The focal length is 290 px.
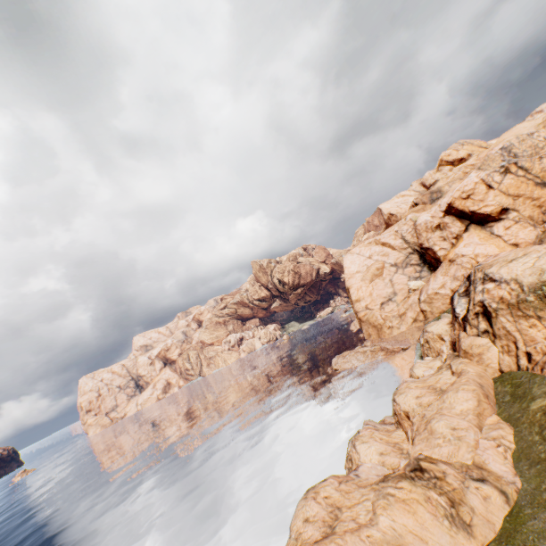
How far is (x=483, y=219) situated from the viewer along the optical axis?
5131 cm

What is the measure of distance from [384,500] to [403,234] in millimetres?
61455

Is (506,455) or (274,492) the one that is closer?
(506,455)

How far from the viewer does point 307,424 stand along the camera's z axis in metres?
33.6

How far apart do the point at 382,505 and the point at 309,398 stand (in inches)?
1248

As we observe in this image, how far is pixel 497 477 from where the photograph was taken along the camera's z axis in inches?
497

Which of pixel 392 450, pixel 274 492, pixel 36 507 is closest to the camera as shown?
pixel 392 450

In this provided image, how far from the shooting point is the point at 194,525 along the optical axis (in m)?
24.4

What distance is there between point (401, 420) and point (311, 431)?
1245cm

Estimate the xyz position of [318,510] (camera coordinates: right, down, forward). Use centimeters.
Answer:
(224, 1160, 1371)

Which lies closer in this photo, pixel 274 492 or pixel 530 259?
pixel 530 259

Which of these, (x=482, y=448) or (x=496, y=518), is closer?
(x=496, y=518)

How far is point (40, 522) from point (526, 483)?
64.8 m

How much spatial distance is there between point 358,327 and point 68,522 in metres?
67.4

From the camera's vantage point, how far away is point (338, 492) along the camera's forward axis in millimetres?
14650

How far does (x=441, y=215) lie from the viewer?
188ft

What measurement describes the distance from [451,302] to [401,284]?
36357 mm

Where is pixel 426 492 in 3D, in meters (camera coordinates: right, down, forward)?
(6.48, 9.33, 11.90)

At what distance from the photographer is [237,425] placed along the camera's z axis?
45.6 meters

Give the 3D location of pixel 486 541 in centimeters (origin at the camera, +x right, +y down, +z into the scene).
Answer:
(838, 1056, 1098)

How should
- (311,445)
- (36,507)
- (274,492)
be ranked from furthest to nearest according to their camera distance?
(36,507), (311,445), (274,492)

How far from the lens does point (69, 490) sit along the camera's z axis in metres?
55.4

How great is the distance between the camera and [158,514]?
29403mm
